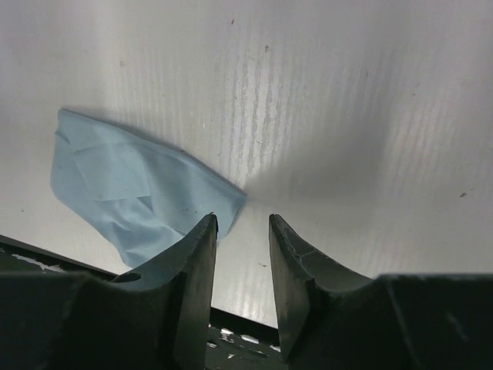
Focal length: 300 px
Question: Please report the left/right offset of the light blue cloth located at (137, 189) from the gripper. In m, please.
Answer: left: 0.068

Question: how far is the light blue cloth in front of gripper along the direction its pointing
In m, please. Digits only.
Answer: 0.039

